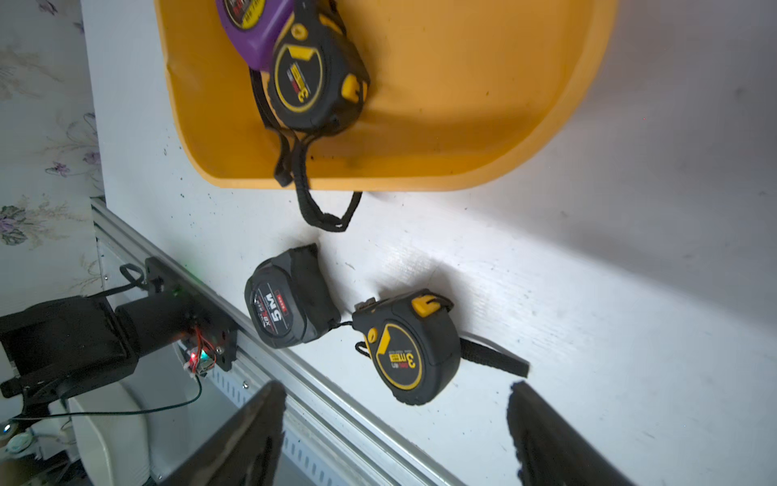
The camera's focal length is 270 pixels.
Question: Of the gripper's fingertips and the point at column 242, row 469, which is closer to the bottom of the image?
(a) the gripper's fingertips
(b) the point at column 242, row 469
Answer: (b) the point at column 242, row 469

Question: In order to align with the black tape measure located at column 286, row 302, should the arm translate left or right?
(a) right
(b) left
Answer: (b) left

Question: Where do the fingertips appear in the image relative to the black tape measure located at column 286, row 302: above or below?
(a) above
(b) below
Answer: (b) below

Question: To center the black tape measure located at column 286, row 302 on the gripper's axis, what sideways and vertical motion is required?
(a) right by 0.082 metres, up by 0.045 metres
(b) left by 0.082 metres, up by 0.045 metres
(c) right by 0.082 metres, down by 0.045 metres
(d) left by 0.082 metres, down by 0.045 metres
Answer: (d) left by 0.082 metres, down by 0.045 metres

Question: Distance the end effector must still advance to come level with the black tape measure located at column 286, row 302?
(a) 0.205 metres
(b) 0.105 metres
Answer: (b) 0.105 metres

